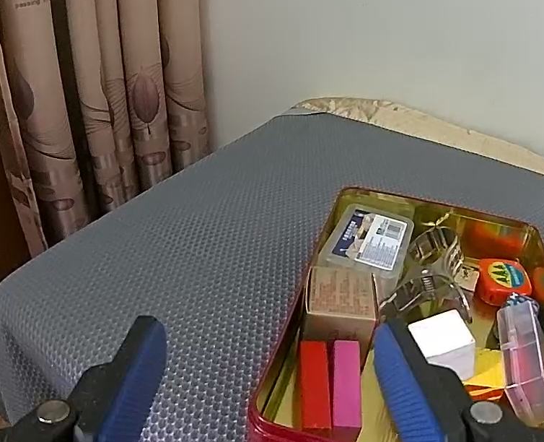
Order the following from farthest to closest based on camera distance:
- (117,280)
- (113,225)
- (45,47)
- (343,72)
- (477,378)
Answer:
(343,72) → (45,47) → (113,225) → (117,280) → (477,378)

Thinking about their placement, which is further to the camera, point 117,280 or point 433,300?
point 117,280

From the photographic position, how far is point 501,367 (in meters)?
0.233

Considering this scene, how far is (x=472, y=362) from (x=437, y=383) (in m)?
0.169

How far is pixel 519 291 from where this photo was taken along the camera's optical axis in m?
0.314

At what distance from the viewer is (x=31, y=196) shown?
2.096ft

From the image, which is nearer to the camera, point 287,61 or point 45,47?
point 45,47

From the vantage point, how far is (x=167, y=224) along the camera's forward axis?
1.387 feet

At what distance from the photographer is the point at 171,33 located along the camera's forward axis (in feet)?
2.436

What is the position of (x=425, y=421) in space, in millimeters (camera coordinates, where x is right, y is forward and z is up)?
(31, 80, -41)

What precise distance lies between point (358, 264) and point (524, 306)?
124 millimetres

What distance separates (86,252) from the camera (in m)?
0.381

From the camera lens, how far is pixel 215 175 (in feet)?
1.662

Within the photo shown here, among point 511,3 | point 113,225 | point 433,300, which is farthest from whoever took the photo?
point 511,3

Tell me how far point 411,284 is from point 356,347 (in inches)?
3.32

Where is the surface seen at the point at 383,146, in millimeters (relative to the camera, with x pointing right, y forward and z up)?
(151, 580, 100)

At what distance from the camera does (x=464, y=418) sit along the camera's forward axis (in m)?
0.075

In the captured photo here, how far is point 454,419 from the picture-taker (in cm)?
7.5

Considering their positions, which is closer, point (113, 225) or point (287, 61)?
point (113, 225)

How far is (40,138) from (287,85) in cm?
42.9

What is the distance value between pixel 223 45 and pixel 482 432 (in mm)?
815

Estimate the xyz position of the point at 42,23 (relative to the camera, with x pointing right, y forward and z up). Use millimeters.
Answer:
(-342, 549, 290)

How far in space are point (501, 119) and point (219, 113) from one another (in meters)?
0.537
